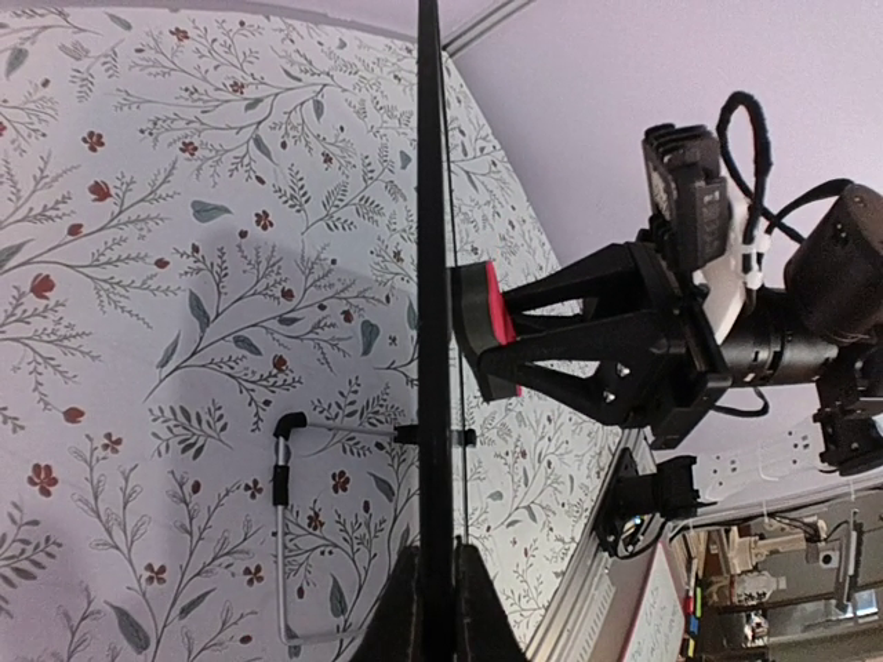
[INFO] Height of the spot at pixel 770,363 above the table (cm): 27
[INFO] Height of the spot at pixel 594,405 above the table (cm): 19
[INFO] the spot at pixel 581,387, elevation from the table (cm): 18
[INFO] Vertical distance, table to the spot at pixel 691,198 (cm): 27
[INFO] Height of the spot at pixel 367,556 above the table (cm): 0
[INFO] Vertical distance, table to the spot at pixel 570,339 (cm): 20
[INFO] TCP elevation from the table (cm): 20
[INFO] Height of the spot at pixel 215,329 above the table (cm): 0
